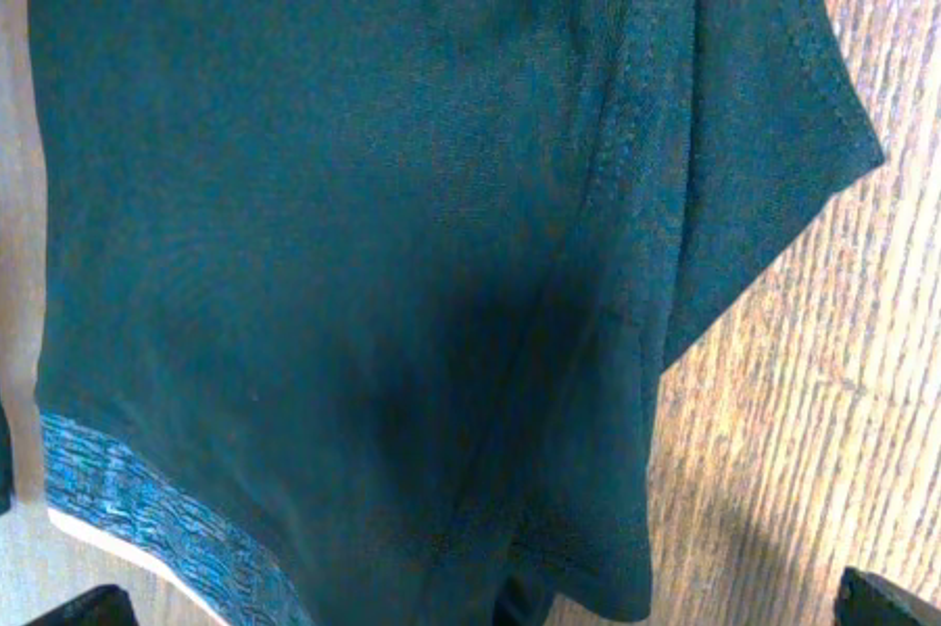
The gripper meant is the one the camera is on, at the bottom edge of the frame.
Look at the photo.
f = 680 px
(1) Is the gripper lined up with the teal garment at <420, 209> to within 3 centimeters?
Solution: no
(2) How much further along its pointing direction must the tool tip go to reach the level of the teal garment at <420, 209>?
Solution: 7.3 centimeters
